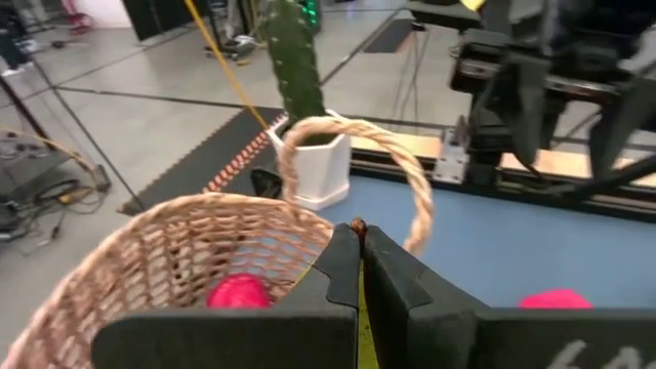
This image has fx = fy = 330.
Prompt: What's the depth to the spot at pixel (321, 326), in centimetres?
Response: 3.5 centimetres

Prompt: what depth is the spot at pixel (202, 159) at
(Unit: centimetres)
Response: 241.2 centimetres

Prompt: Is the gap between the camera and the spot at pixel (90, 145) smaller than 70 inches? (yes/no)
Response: No

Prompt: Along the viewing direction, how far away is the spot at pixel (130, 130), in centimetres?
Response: 290.4 centimetres

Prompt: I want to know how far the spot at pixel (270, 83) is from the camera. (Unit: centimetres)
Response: 339.9 centimetres

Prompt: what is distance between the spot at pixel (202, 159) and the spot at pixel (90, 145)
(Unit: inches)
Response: 44.7 inches

